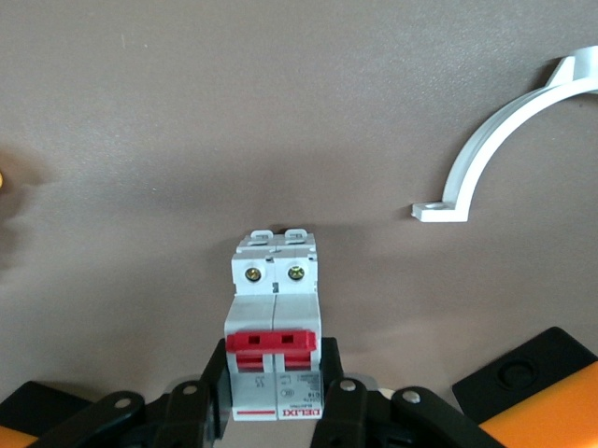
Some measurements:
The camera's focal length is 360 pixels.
How wide do my fingers need to spread to hold the breaker at (273, 327), in cm?
Roughly 3.6 cm
length the breaker at (273, 327) please
Give it in cm.
Roughly 8.5 cm
